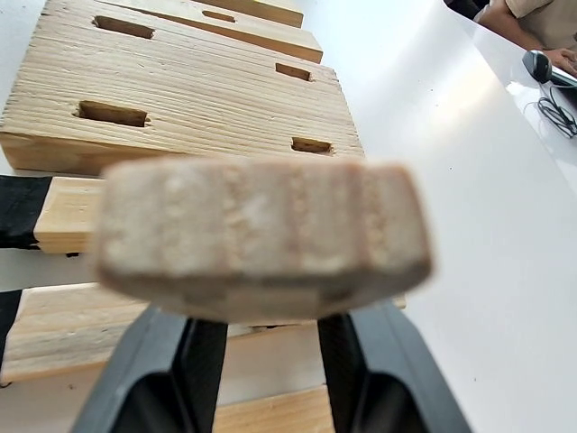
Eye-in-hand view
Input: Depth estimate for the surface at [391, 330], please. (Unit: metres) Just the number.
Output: 0.062
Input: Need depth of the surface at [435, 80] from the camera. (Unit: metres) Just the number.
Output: 0.405
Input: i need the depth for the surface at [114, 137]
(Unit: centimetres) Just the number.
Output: 15.1
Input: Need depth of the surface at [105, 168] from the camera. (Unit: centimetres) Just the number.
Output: 15.8
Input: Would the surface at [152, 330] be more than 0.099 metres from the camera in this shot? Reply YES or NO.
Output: NO
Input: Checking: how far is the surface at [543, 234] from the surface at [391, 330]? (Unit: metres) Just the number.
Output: 0.382
